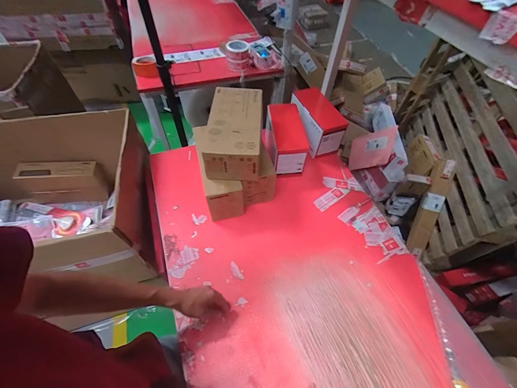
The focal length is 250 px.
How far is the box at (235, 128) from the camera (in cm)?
74.1
